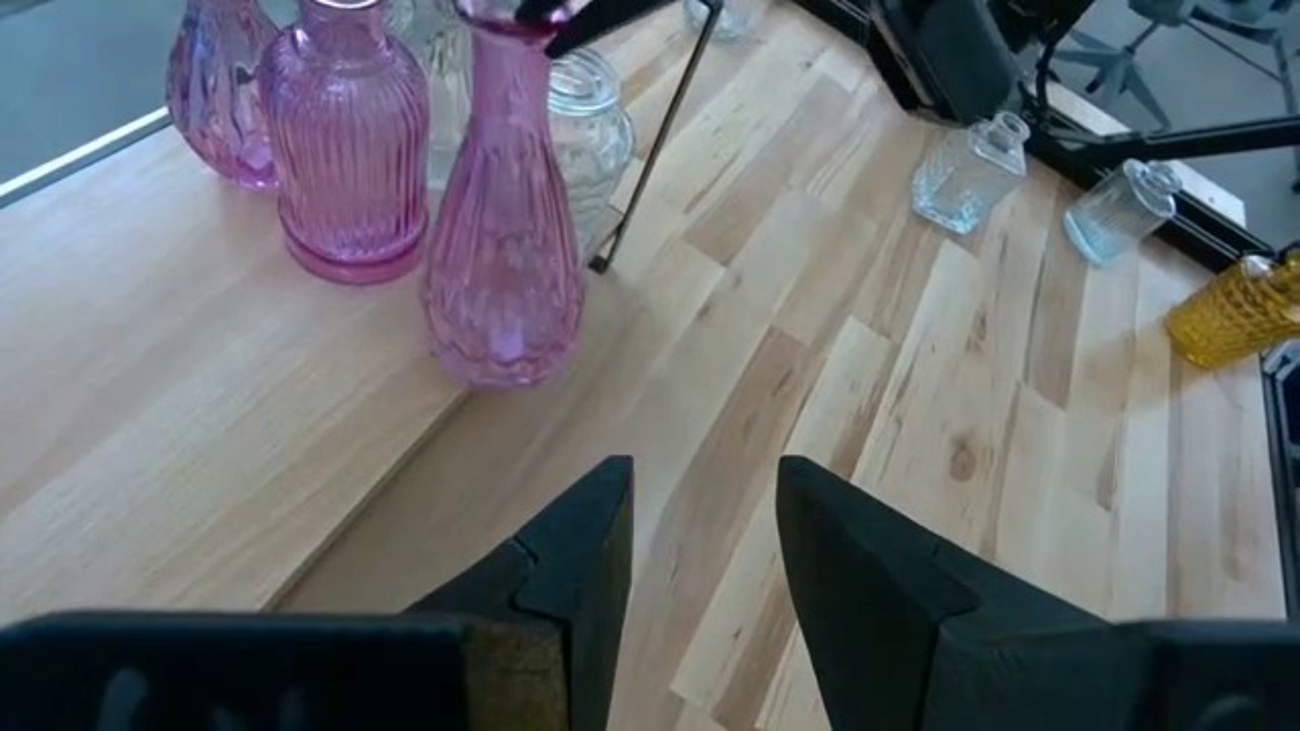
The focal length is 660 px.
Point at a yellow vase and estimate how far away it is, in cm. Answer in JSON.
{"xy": [1240, 315], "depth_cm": 53.3}
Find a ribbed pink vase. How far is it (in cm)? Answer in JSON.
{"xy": [346, 92], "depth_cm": 23.5}
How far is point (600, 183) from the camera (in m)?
0.292
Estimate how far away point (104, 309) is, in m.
0.265
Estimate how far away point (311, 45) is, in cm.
22.6
